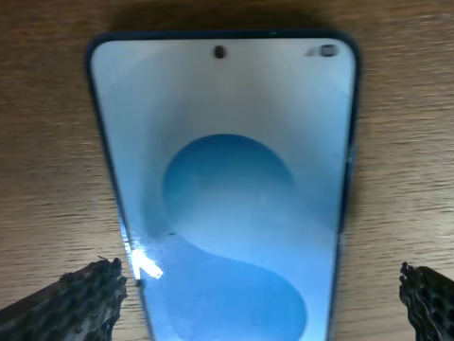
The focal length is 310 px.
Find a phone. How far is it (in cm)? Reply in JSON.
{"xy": [225, 104], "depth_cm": 8.9}
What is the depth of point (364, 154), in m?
0.102
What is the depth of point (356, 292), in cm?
12.7
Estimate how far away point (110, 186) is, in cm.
10.8
